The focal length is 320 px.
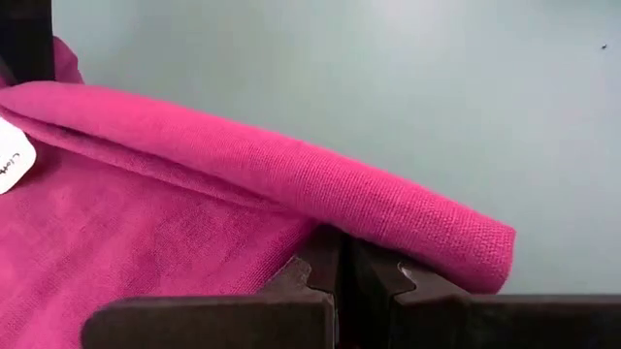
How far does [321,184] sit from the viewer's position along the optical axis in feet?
0.290

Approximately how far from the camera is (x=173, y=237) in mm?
126

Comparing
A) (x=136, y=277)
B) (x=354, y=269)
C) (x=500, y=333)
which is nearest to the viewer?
(x=500, y=333)

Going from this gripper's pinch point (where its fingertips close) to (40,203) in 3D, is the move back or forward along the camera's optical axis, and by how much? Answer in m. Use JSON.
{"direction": "forward", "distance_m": 0.028}

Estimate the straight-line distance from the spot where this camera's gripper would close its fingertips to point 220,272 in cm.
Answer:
4.8

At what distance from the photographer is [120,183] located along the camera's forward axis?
0.141 metres

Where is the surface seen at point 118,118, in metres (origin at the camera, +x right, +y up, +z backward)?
(-0.075, 0.023, -0.120)

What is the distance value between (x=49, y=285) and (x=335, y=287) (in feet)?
0.398

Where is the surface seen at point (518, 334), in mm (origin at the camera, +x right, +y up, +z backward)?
(24, -18, -36)

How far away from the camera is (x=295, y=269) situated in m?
0.068

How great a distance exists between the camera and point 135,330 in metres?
0.037

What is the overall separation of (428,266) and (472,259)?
1.0cm

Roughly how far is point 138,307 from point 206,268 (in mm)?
88

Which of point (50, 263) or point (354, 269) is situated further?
point (50, 263)

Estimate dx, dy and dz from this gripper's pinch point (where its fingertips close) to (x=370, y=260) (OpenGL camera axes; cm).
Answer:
(0.3, 0.0, 3.5)

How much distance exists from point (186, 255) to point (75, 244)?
48 millimetres

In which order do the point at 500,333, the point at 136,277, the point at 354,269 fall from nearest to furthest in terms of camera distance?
the point at 500,333, the point at 354,269, the point at 136,277

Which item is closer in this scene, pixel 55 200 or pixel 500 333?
pixel 500 333

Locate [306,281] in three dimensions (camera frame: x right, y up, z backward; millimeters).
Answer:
(-1, -21, -64)

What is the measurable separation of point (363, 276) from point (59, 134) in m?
0.148

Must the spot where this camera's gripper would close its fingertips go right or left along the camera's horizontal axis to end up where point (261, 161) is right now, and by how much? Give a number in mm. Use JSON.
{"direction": "left", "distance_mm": 26}

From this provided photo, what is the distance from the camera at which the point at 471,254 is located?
3.02 inches

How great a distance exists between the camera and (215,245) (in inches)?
4.82

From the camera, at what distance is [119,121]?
0.120m

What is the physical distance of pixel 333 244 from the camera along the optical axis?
0.270 ft

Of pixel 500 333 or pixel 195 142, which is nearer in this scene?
pixel 500 333

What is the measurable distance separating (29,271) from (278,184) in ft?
0.362
